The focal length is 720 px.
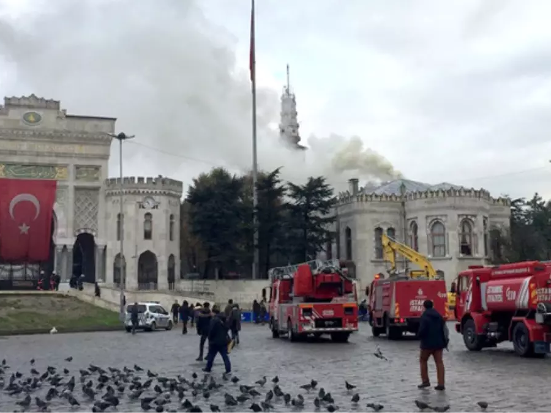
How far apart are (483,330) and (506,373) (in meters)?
5.64

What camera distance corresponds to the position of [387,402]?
10818 mm

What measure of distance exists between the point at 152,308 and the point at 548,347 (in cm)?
2210

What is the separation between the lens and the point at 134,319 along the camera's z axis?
3180 cm

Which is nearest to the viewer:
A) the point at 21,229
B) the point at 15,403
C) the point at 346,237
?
the point at 15,403

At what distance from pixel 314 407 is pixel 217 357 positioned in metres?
9.49

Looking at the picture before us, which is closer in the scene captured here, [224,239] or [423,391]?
[423,391]

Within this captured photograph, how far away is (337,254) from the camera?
2385 inches

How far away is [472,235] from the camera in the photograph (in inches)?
2137

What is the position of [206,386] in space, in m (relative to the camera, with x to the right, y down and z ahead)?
(-1.18, 3.05, 12.09)

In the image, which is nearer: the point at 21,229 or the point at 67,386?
the point at 67,386

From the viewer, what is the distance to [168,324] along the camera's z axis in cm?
3620

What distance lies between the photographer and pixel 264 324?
42153 mm

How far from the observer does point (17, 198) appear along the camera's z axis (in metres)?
48.9

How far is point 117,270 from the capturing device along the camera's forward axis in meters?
53.4

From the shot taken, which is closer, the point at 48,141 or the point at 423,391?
the point at 423,391

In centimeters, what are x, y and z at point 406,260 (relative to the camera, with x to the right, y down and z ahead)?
(940, 393, 5231)

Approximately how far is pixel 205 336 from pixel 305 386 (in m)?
7.03

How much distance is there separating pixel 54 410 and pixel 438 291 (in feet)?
61.6

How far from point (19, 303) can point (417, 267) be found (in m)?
28.3

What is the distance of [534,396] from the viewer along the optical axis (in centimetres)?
1115

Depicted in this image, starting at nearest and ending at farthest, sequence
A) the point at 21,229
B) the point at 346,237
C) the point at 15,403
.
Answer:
1. the point at 15,403
2. the point at 21,229
3. the point at 346,237

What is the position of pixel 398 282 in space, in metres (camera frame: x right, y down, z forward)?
(4.46, 2.76, 26.39)
